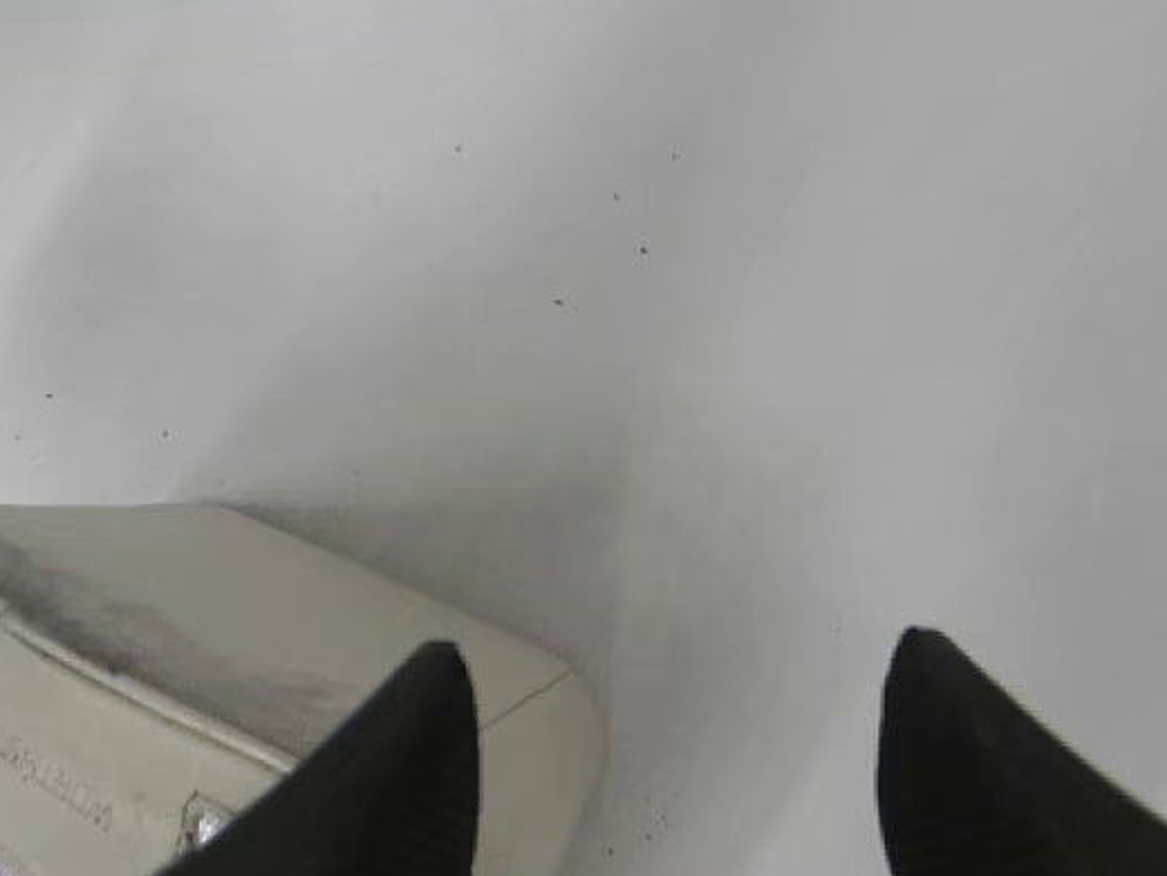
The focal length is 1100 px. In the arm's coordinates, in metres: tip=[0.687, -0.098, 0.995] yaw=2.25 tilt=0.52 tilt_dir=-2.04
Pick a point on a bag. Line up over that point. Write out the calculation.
Bag: pixel (240, 617)
Where the gripper would land: (827, 610)
Offset right in the picture ~ -0.139 m
Offset up in the picture ~ 0.003 m
Picture right, in the arm's axes = (cos(yaw), sin(yaw)) = (cos(2.25), sin(2.25)) = (-0.628, 0.778)
Picture up, in the arm's axes = (-sin(yaw), cos(yaw)) = (-0.778, -0.628)
Move = offset right * picture right + offset up * picture up = -0.139 * (-0.628, 0.778) + 0.003 * (-0.778, -0.628) = (0.085, -0.110) m
New position = tip + move = (0.687, -0.098) + (0.085, -0.110) = (0.772, -0.208) m
Length of the move = sqrt(0.085**2 + (-0.110)**2) = 0.139 m
Already lined up (within 0.02 m)? 0.139 >= 0.02, so no
